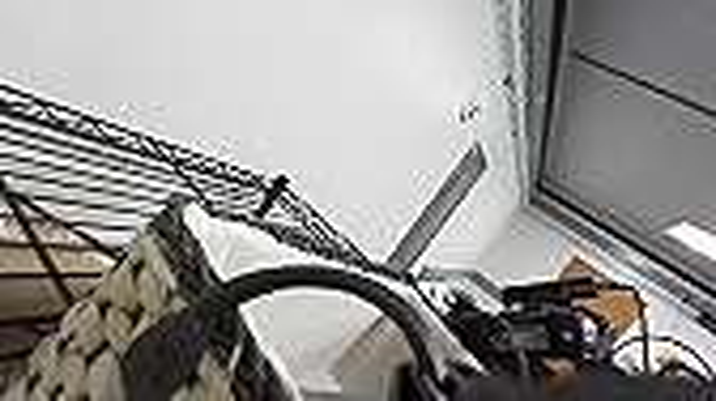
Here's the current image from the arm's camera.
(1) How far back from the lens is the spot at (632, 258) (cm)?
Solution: approx. 362.7 cm
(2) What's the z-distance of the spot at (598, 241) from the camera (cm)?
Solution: approx. 380.1 cm
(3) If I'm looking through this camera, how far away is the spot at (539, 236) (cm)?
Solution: approx. 397.9 cm
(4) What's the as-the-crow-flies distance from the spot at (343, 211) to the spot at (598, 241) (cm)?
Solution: approx. 359.1 cm
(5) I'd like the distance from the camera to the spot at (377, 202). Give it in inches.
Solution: approx. 53.9 in
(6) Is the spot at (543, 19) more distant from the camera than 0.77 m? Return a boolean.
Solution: true
